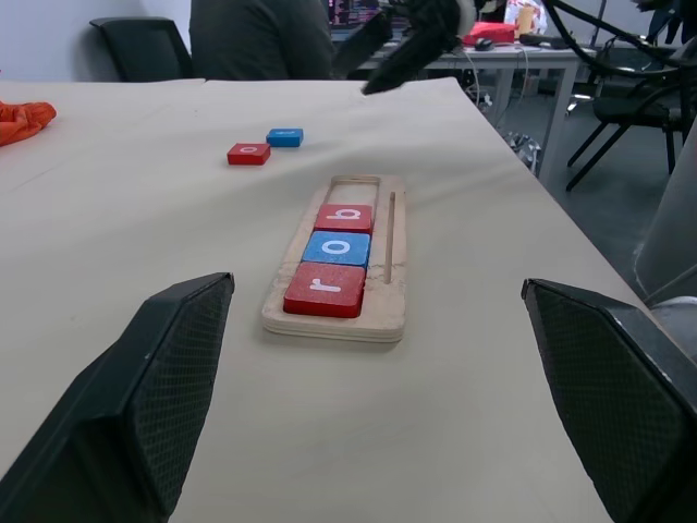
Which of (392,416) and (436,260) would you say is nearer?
(392,416)

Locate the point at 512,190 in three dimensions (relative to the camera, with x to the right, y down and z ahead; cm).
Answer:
(11.2, -5.1, 29.1)

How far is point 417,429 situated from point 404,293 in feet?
0.207

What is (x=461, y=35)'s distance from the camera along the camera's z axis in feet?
0.976

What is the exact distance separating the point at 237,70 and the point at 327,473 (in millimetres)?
956

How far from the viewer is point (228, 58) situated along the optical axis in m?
0.914

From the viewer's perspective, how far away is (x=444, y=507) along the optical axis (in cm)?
10.6

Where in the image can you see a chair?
[136,45]

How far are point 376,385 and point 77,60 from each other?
1055mm

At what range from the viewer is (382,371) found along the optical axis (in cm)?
15.3

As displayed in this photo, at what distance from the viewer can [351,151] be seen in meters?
0.362

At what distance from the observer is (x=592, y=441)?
2.91 inches

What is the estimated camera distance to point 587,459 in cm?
7.6

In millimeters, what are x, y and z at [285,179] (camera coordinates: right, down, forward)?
(-45, -62, 312)

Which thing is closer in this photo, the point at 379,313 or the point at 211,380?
the point at 211,380

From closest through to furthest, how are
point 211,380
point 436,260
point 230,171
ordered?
point 211,380
point 436,260
point 230,171

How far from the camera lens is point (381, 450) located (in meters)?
0.123
